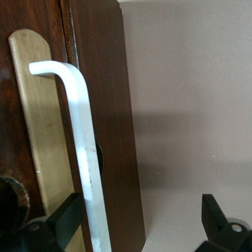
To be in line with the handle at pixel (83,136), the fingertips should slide 3.4 centimetres to the left.
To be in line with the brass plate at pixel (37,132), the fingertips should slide 6.5 centimetres to the left.
